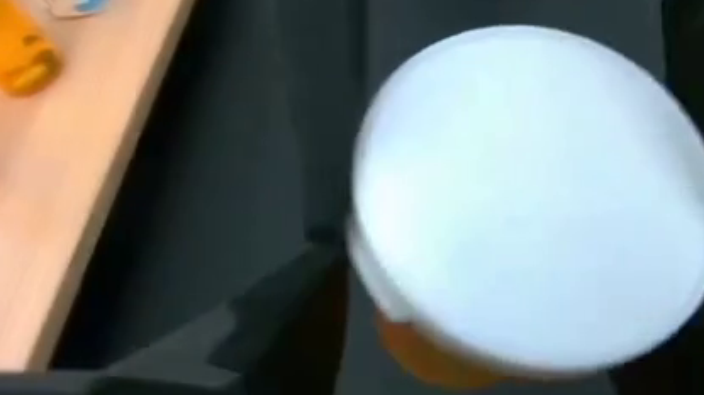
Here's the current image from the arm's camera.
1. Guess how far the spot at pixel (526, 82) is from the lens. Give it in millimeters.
Around 64 mm
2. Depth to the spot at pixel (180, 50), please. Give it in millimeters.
Around 385 mm
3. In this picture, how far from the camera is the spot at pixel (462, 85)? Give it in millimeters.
Around 65 mm
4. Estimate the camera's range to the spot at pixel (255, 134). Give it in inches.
Around 13 in
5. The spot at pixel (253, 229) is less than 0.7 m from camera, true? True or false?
True
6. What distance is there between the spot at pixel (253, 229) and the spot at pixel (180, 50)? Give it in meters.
Around 0.15 m
